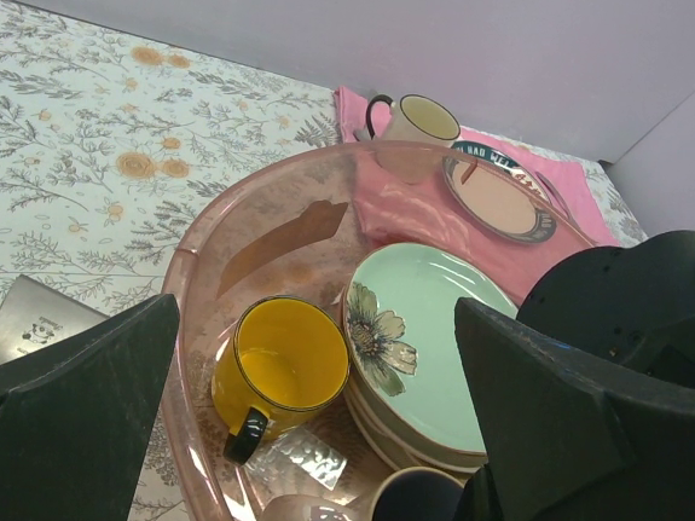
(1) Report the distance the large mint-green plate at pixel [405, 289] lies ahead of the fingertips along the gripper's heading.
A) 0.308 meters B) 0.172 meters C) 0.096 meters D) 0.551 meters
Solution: B
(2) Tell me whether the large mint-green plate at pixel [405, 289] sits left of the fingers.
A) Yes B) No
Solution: B
